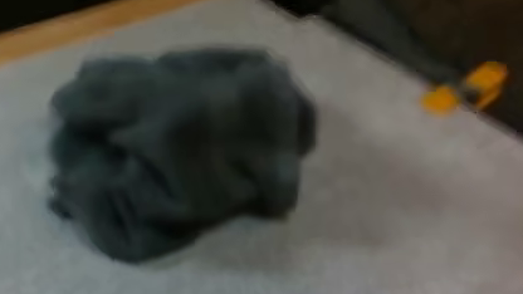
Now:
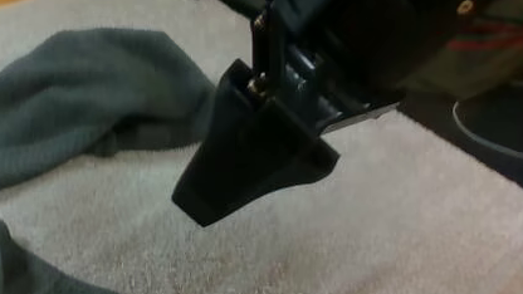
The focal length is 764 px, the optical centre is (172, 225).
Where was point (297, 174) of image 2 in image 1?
moved
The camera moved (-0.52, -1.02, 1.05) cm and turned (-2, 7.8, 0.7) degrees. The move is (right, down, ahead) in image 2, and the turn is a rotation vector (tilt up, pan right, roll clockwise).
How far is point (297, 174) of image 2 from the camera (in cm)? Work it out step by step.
Match in image 1: it moved, so can't triangulate
Estimated depth ~ 30.7 cm
